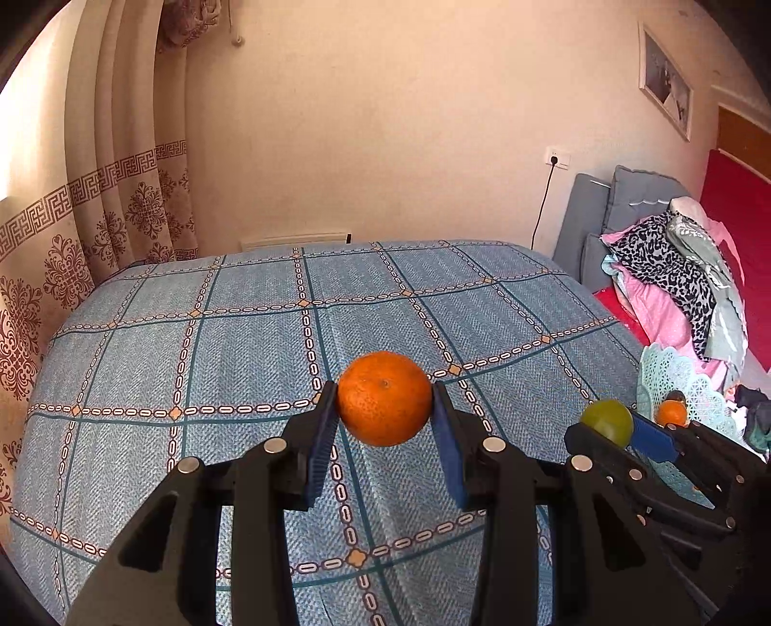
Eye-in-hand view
For the green fruit at x=608, y=418 to have a larger x coordinate than the orange at x=384, y=392, which way must the x-axis increase across the image: right or left?
right
Suppose the image is mirrored so that its top and bottom trade places. Is the green fruit at x=608, y=418 then on the left or right side?
right
